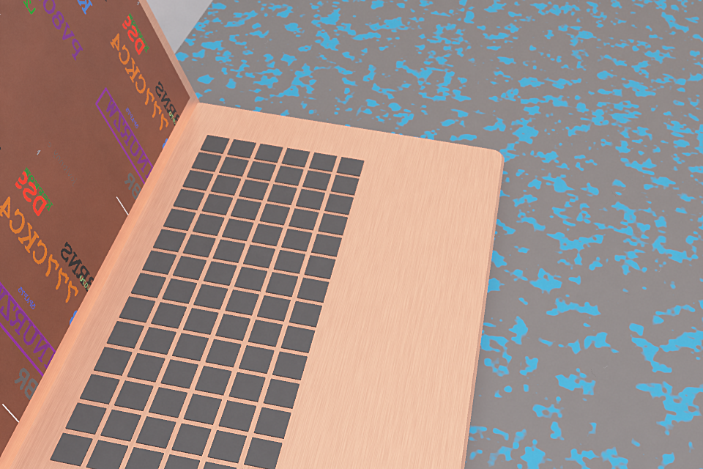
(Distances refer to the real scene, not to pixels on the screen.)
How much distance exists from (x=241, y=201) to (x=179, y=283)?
79mm

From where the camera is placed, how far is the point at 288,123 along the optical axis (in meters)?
0.675

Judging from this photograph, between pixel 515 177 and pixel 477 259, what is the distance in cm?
9.8

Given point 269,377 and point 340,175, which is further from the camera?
point 340,175

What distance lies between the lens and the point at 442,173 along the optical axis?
64.5cm

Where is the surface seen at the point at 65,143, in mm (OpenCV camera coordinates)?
(-162, -52, 541)

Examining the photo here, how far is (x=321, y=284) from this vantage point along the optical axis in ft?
1.865

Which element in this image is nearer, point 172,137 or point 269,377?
point 269,377

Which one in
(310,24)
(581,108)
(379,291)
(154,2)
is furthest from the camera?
(154,2)

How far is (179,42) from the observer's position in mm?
1041

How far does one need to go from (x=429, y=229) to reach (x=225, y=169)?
0.469 feet

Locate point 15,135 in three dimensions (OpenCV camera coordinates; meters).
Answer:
(-0.177, -0.052, 0.503)

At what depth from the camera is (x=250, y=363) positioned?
1.724ft

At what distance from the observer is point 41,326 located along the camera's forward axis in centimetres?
50.7

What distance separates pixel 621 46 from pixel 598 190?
185 millimetres

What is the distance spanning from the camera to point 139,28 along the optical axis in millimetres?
625

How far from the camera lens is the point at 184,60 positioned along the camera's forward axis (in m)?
0.743
